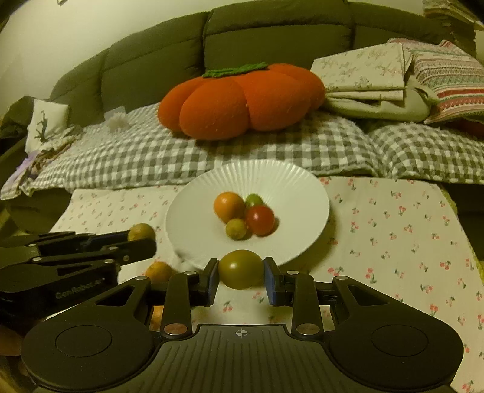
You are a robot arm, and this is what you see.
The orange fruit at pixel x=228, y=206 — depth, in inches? 11.4
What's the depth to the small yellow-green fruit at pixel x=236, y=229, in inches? 10.9
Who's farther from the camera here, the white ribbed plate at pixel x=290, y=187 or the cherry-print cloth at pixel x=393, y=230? white ribbed plate
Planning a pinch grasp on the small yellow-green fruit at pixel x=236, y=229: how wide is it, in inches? 1.1
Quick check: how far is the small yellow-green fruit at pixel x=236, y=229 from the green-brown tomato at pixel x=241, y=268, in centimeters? 15.0
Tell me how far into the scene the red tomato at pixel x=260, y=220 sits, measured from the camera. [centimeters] 27.3
